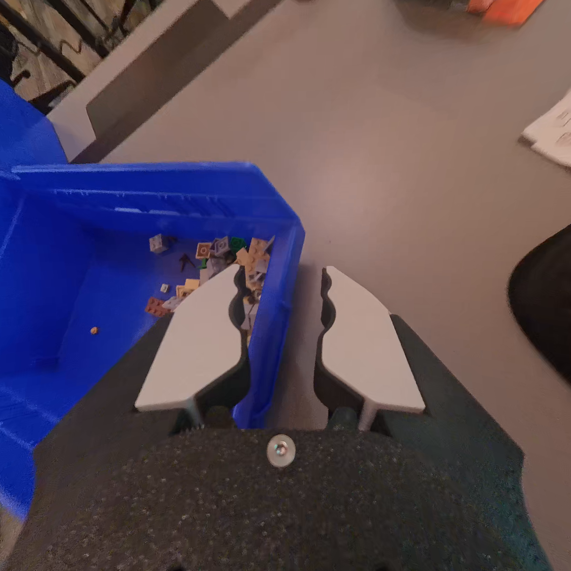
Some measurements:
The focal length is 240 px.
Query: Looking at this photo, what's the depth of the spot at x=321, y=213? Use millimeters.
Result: 226 millimeters
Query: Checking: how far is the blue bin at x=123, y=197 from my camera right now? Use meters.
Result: 0.206 meters
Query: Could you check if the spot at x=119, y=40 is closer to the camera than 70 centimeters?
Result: nope
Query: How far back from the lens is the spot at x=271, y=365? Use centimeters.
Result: 17.2 centimeters
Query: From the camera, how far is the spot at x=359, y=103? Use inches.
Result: 9.4 inches
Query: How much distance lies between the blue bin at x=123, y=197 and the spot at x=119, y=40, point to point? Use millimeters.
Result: 2514 millimeters
